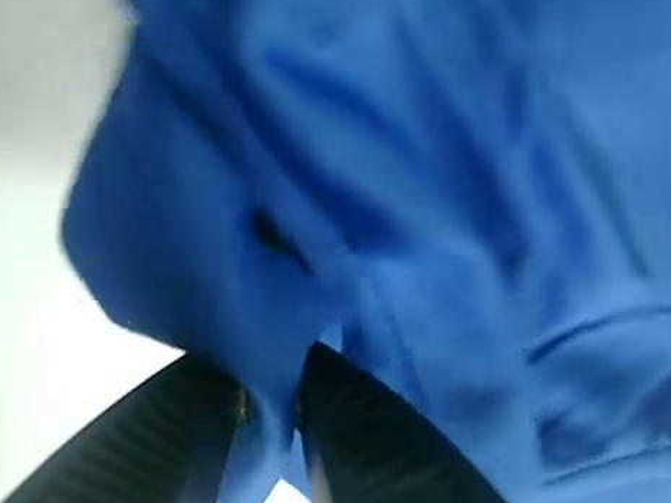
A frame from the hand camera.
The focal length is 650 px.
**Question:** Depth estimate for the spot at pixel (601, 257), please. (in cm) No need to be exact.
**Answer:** 15 cm

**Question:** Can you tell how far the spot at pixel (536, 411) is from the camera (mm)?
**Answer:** 168 mm

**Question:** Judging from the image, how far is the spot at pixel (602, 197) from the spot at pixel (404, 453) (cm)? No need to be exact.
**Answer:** 8 cm

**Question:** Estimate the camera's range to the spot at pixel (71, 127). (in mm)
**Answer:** 147 mm

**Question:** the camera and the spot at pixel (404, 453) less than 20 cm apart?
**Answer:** Yes

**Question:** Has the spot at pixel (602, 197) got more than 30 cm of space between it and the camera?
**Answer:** No

